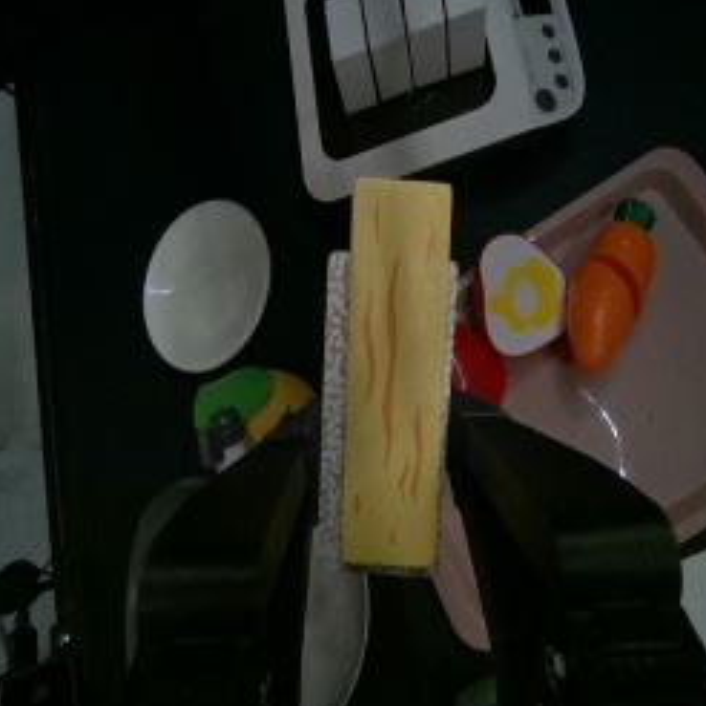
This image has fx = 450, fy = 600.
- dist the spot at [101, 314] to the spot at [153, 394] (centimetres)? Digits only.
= 7.4
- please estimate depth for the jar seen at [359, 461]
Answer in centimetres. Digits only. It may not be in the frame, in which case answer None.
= None
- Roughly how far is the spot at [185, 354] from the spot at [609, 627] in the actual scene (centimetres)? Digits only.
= 29.4
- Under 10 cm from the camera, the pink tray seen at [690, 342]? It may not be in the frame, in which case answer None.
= Nope
